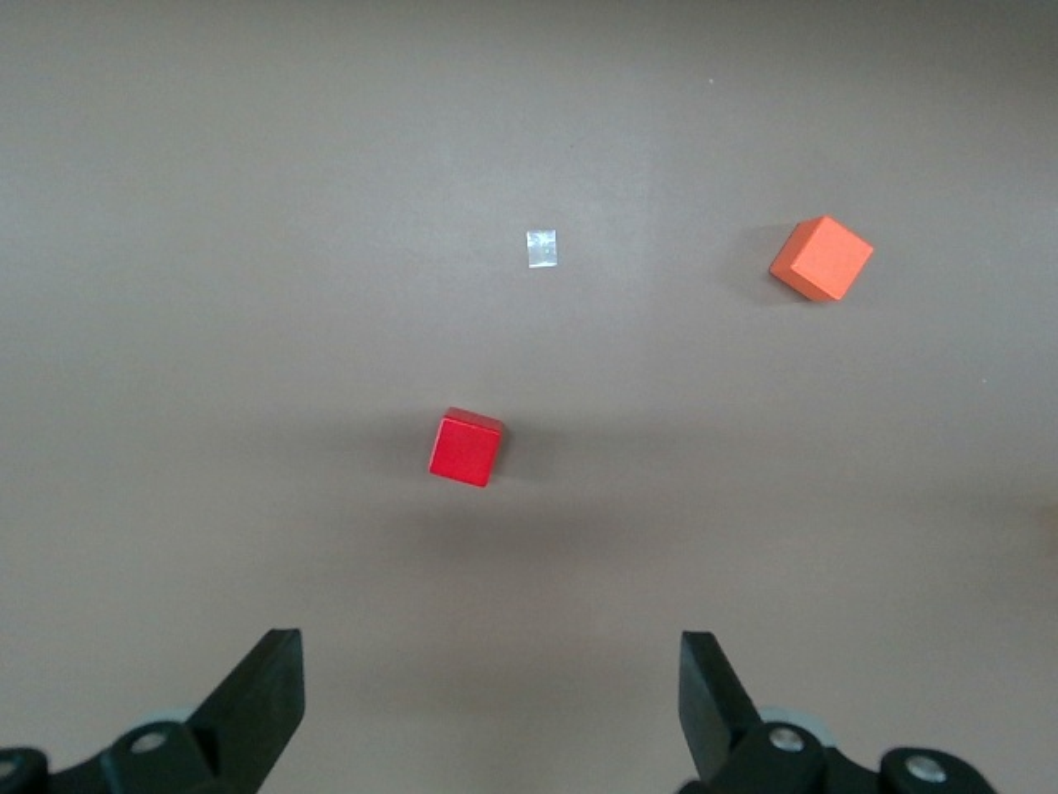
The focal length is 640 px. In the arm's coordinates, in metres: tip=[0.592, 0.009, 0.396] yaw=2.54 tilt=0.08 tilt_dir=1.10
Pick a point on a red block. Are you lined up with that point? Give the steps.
Red block: pixel (468, 437)
Going straight down, the gripper lands at: (517, 396)
Offset right in the image ≈ -0.039 m
Offset up in the image ≈ -0.024 m
Image right, in the arm's axes = (cos(yaw), sin(yaw)) = (cos(2.54), sin(2.54)) = (-0.824, 0.566)
Image up, in the arm's axes = (-sin(yaw), cos(yaw)) = (-0.566, -0.824)
Move = offset right × image right + offset up × image up = -0.039 × (-0.824, 0.566) + (-0.024) × (-0.566, -0.824) = (0.046, -0.002) m
Target = tip + move = (0.592, 0.009) + (0.046, -0.002) = (0.638, 0.007) m
Distance to move = √(0.046² + (-0.002)²) = 0.046 m
Lined up (within 0.02 m)? 0.046 ≥ 0.02, so no
